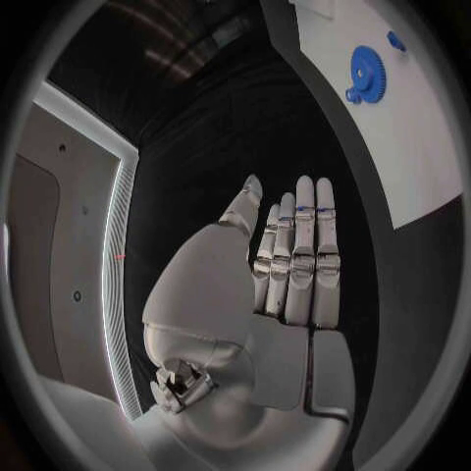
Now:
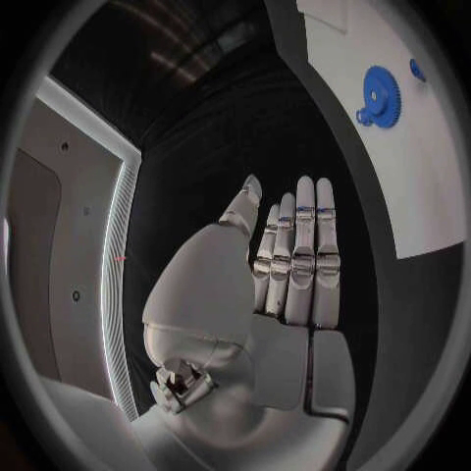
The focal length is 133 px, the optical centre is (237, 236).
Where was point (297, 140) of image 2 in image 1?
[294, 132]
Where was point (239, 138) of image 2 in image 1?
[237, 132]
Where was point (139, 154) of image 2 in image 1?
[136, 151]
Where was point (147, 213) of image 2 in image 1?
[146, 209]
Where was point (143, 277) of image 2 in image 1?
[143, 273]
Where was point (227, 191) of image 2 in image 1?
[225, 184]
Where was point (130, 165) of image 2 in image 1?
[128, 163]
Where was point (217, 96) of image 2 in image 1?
[214, 91]
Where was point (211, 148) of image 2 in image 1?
[209, 142]
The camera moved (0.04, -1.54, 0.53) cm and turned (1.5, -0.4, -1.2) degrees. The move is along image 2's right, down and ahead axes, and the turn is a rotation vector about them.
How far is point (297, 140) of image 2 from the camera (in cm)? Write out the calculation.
Same point in image 1: (294, 132)
Lens distortion: too large to triangulate
Estimated depth ≈ 60.1 cm
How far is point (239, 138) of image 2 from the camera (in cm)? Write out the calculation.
Same point in image 1: (237, 132)
Lens distortion: too large to triangulate
Estimated depth ≈ 75.9 cm
